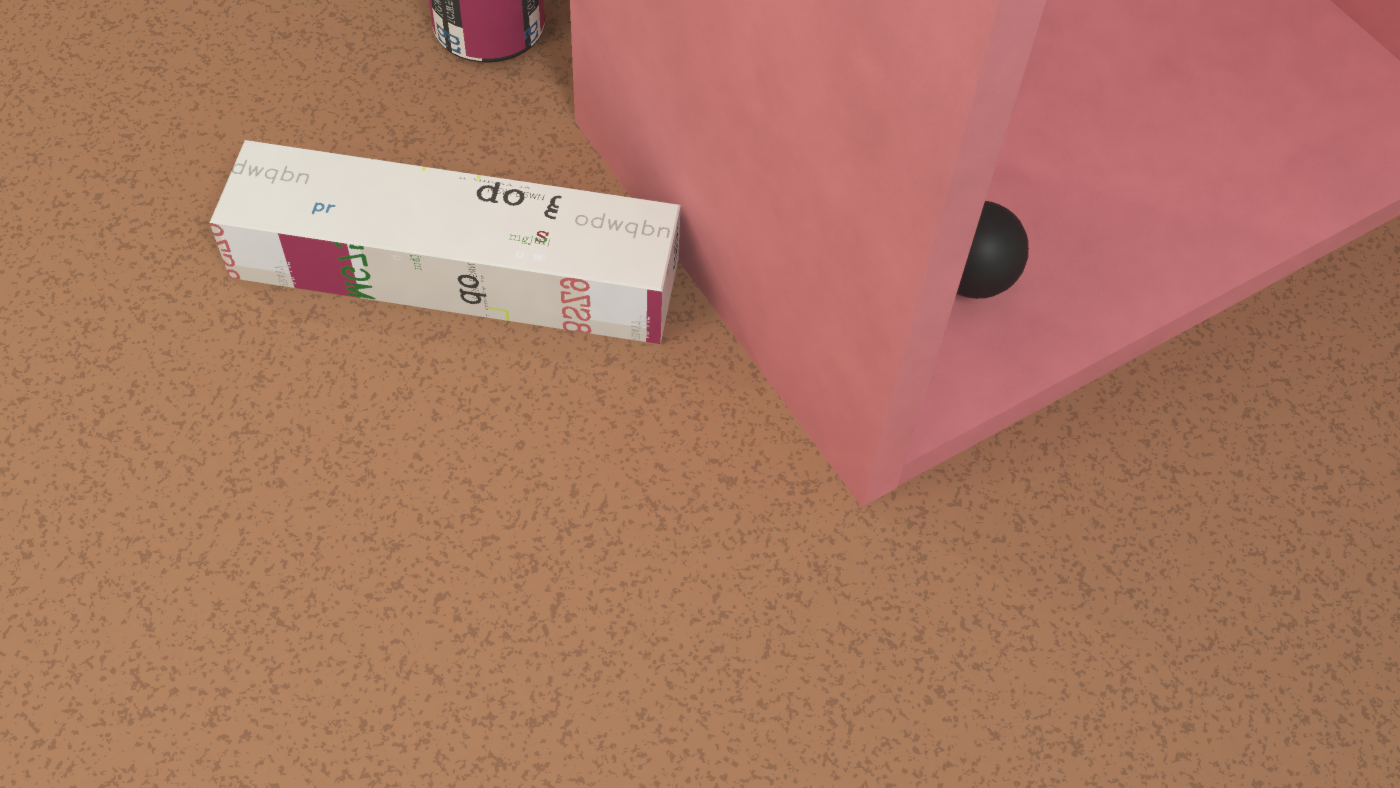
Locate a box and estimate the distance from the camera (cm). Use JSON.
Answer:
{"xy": [449, 241], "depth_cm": 60.7}

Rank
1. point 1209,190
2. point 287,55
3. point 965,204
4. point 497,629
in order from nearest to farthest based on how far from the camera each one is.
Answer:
1. point 965,204
2. point 497,629
3. point 1209,190
4. point 287,55

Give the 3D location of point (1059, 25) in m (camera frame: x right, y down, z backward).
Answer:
(0.170, -0.174, -0.718)

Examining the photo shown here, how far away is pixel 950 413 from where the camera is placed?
59.8cm

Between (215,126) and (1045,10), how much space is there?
0.390 metres

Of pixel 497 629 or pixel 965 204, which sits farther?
pixel 497 629

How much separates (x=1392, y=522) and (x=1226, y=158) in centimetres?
17.8

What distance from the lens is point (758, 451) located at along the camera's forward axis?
605 mm

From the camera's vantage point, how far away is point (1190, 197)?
2.176 ft

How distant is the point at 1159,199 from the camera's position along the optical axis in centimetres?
66.2

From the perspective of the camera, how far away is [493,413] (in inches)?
23.98

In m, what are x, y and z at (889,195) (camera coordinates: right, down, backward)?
(0.058, -0.061, -0.465)

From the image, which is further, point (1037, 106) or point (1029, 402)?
point (1037, 106)

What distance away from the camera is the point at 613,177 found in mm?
678

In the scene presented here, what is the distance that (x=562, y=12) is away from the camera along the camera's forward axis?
2.404 ft

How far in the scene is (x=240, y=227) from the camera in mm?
607

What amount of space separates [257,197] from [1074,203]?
1.130 feet

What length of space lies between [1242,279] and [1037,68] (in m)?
0.140
